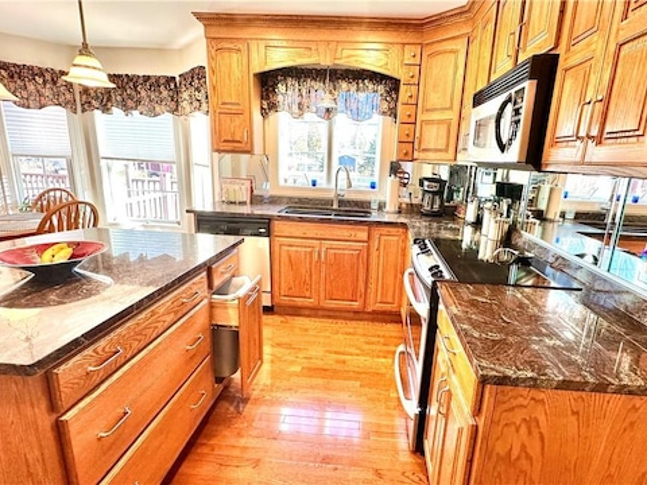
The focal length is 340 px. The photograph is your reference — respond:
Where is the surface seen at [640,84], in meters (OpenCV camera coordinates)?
(0.83, -0.42, 0.81)

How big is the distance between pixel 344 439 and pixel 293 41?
290 cm

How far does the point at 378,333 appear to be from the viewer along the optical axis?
9.12ft

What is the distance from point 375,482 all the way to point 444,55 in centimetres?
285

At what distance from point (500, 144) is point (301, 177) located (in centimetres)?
223

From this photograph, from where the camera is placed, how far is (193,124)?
3831mm

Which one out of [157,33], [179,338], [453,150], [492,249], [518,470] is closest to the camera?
[518,470]

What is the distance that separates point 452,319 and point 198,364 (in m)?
1.21

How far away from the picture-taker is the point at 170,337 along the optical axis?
1.40 metres

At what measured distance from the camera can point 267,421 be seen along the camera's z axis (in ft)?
6.09

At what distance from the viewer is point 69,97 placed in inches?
153

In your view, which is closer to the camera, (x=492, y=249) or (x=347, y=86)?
(x=492, y=249)

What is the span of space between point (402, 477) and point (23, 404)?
55.6 inches

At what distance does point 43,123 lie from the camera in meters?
3.93

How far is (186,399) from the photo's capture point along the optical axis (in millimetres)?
1548

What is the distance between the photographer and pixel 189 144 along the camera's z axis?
391 centimetres

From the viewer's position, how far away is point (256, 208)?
3.21m

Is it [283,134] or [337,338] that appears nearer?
[337,338]

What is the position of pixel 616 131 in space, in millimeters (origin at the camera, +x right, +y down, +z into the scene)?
(833, -316, 885)

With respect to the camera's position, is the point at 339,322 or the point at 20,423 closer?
the point at 20,423

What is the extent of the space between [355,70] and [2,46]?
3.38 meters

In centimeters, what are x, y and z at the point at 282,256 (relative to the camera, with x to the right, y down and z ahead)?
(-34, 12, 295)

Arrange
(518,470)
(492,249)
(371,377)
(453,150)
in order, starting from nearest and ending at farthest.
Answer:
(518,470), (492,249), (371,377), (453,150)
